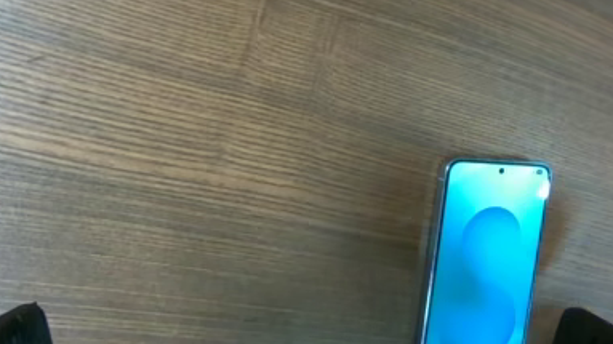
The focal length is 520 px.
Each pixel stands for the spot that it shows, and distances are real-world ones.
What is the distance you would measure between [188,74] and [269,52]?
3.9cm

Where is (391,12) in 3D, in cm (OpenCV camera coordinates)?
(4.2, -8.0, 25.7)

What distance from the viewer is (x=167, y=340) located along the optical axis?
0.25 m

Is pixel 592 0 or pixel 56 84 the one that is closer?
pixel 56 84

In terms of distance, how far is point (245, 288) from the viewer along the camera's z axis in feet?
0.84

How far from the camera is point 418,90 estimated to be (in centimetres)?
26.9

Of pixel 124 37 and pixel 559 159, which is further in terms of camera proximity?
pixel 559 159

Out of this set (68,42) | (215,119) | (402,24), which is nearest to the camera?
(68,42)

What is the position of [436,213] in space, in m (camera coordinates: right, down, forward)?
(0.070, 0.022, 0.282)

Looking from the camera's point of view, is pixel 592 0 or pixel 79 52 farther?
pixel 592 0

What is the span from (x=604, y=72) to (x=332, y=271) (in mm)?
203

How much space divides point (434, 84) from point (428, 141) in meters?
0.03

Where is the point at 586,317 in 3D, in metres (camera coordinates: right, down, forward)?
(0.047, 0.025, 0.088)

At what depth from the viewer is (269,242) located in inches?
10.10

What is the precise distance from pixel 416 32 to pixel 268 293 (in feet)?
0.50

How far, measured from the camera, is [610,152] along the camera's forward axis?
32.0cm

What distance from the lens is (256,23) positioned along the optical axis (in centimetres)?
23.6

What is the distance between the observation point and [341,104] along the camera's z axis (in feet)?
0.84

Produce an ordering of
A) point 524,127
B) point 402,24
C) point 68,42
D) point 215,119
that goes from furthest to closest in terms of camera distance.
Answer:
point 524,127 > point 402,24 > point 215,119 > point 68,42

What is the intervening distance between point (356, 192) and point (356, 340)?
0.08 meters

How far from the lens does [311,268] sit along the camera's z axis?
266 millimetres

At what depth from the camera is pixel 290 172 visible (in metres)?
0.25

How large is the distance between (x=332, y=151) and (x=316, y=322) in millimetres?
90
